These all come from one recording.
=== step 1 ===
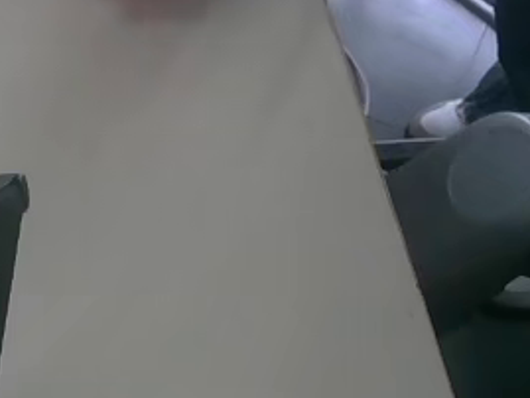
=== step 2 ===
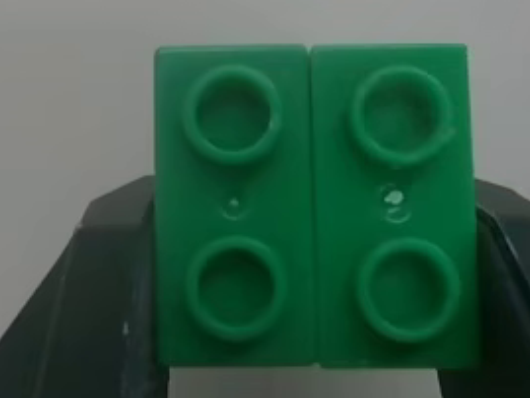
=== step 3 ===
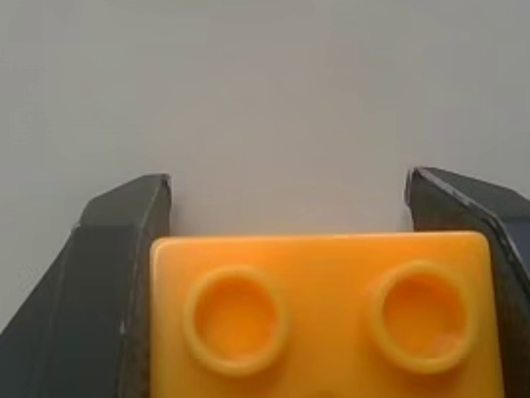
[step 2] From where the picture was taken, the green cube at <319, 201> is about 3.1 in away.
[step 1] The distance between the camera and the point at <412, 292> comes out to 10.2 in.
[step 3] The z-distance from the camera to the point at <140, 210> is 3.5 in.
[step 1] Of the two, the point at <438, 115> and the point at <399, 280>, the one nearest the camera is the point at <399, 280>.
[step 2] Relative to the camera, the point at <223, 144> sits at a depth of 3.1 in.
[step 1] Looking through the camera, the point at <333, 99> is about 11.9 in away.
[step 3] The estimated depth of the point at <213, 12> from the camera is 4.5 in.
